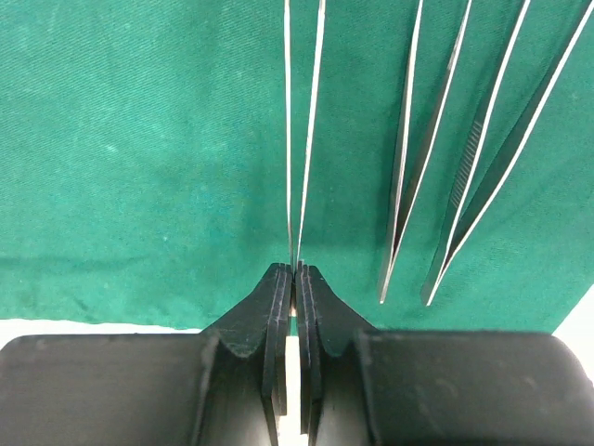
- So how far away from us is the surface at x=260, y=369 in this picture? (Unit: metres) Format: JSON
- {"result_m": 0.058}
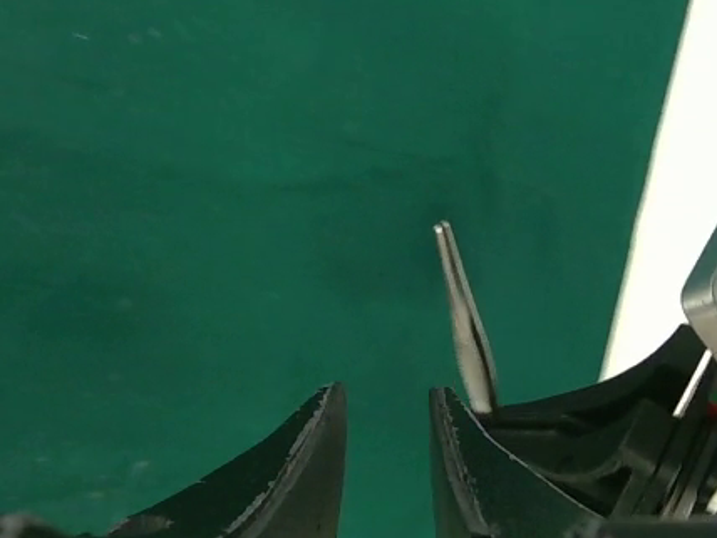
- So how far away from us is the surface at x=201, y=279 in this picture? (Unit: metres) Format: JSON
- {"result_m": 0.344}
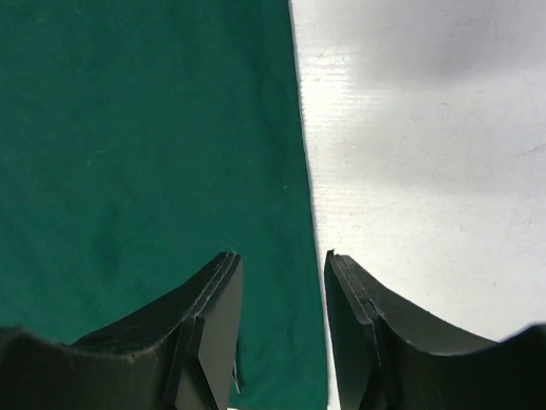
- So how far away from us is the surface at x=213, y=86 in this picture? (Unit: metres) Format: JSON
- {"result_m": 0.199}
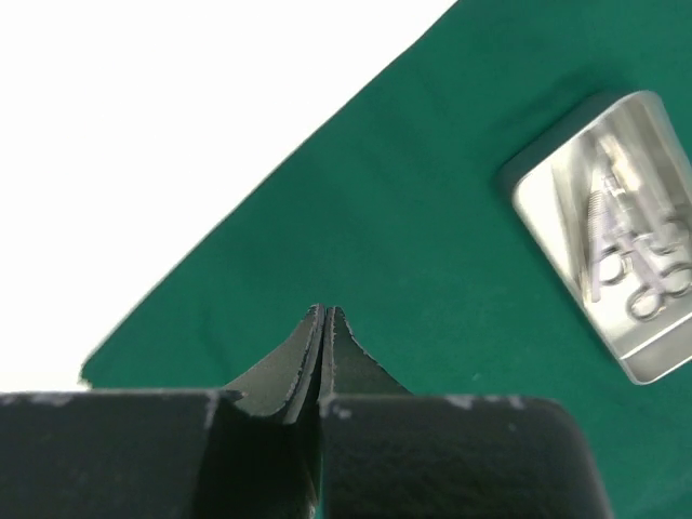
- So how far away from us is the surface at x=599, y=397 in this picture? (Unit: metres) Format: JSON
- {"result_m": 0.346}
